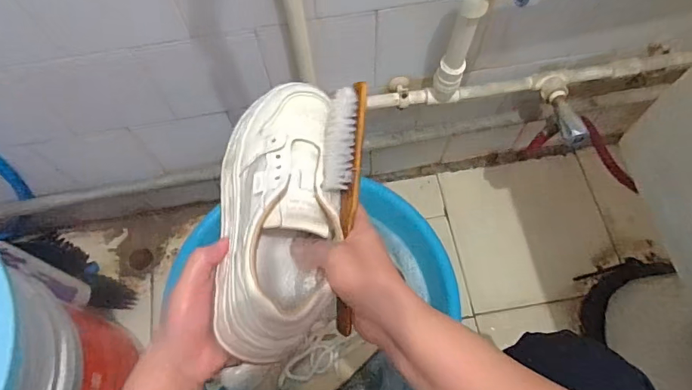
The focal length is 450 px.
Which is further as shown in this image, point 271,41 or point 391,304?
point 271,41

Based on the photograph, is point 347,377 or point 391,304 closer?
point 391,304

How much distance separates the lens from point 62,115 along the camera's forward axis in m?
0.645

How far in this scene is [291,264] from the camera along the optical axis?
1.248 feet

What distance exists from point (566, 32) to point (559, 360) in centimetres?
44.3

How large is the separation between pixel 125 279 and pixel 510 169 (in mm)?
821

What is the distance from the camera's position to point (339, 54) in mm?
610

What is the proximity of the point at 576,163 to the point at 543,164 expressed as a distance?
0.065 meters

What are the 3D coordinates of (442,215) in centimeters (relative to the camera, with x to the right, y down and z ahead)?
(19.8, 4.1, 93.2)

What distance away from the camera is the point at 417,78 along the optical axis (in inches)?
26.90

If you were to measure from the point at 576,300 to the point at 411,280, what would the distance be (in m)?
0.340

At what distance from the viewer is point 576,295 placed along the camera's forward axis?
2.853ft

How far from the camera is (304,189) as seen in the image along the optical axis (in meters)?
0.371

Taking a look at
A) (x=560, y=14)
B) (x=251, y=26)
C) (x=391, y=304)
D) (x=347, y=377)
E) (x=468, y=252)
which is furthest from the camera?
(x=468, y=252)

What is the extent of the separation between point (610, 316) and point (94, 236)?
101.9 cm

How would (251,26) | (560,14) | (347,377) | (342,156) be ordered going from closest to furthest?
(342,156) < (251,26) < (560,14) < (347,377)

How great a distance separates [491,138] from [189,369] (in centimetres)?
75.8

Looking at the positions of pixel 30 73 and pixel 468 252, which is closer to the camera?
pixel 30 73

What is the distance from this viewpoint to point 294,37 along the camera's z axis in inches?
21.32

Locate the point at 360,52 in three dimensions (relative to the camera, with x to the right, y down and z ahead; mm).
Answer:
(20, -193, 614)

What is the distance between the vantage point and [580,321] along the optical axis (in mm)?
835

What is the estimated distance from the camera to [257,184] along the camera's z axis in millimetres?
356

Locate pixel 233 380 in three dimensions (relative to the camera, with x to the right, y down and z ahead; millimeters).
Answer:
(-177, 291, 712)
